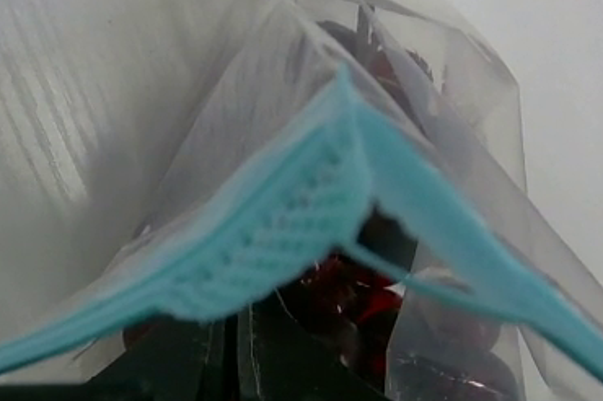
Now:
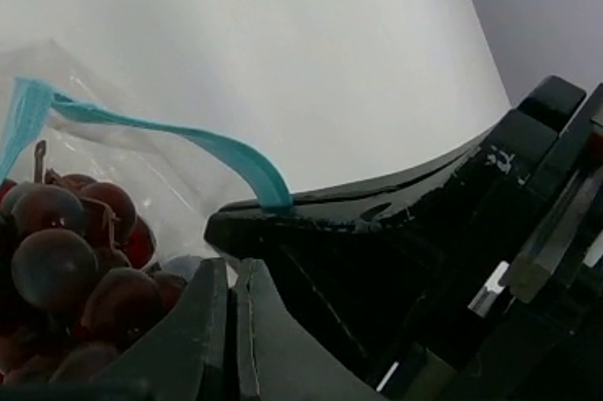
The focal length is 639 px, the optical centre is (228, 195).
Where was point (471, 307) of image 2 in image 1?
moved
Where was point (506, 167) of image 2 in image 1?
moved
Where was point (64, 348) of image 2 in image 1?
moved
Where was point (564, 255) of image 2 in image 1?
moved
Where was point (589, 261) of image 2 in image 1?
moved
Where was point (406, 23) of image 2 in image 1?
out of view
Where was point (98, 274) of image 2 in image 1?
moved
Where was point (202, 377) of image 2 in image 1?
on the gripper
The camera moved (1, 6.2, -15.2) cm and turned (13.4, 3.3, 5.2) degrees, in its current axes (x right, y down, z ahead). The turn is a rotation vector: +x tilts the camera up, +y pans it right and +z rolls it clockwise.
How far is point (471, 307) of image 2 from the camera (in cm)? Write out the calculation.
Same point in image 1: it moved, so can't triangulate
Depth ≈ 14.4 cm
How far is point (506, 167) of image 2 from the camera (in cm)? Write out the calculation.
Same point in image 1: it moved, so can't triangulate
Depth ≈ 12.6 cm
